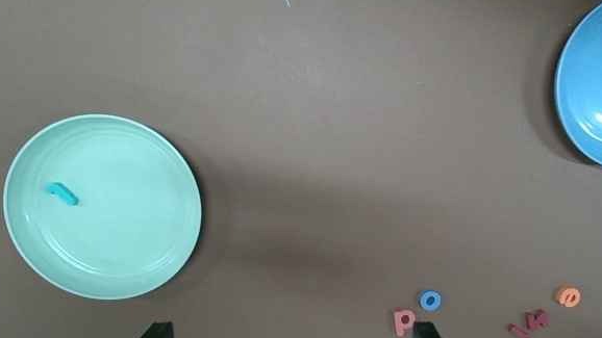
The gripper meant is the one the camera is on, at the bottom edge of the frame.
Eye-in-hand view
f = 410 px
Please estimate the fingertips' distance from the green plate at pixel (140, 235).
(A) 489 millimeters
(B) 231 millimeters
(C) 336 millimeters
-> C
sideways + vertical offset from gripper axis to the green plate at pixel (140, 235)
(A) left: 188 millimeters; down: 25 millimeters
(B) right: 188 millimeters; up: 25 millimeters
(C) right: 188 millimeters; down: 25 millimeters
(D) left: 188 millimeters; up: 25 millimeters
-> A
